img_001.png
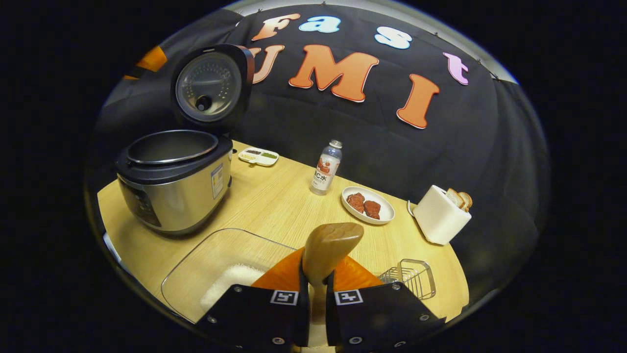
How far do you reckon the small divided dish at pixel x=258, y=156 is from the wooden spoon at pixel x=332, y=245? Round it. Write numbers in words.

Sixty-three centimetres.

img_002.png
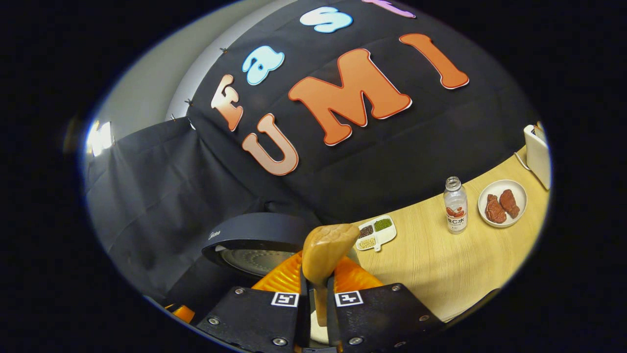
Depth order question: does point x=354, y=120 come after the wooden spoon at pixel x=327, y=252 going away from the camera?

Yep.

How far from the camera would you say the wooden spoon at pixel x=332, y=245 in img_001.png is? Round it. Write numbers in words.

Eight centimetres.

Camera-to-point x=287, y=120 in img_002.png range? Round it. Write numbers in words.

Fifty-nine centimetres.

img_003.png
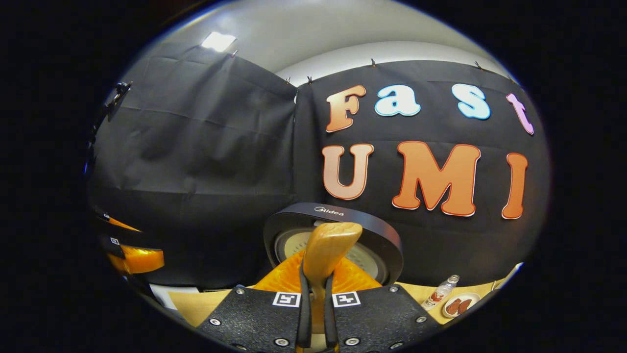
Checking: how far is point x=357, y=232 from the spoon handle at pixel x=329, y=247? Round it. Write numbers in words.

Two centimetres.

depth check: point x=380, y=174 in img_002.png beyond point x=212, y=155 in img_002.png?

Nope.

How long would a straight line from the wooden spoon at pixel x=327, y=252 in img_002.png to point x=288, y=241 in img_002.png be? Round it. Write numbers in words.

Six centimetres.

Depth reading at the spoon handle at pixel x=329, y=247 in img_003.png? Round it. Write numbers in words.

Nine centimetres.

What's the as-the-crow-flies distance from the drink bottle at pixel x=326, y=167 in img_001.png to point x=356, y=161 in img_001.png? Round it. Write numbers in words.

Twenty-eight centimetres.

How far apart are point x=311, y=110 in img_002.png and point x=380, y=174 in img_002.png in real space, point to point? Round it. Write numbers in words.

Thirty-seven centimetres.

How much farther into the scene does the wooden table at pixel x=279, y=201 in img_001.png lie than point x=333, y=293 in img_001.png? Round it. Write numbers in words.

Thirty-six centimetres.

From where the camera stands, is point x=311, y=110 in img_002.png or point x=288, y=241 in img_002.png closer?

Point x=288, y=241 in img_002.png.

